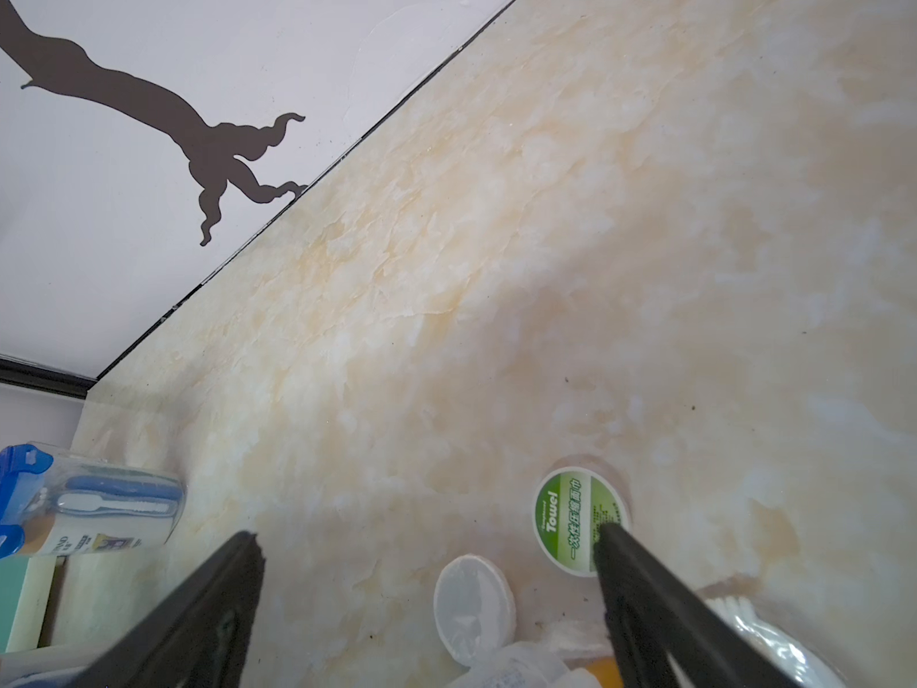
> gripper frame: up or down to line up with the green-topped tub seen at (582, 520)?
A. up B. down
B. down
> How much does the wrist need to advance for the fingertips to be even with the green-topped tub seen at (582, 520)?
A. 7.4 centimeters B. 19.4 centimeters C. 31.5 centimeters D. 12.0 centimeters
A. 7.4 centimeters
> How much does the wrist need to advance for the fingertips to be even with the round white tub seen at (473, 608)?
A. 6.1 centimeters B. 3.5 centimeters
A. 6.1 centimeters
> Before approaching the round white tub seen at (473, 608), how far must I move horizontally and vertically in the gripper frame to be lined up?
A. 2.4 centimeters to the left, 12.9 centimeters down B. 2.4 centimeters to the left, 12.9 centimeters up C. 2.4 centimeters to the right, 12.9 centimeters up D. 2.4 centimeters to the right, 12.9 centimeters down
D. 2.4 centimeters to the right, 12.9 centimeters down
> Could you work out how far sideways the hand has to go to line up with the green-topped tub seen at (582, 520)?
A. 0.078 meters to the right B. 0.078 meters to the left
A. 0.078 meters to the right
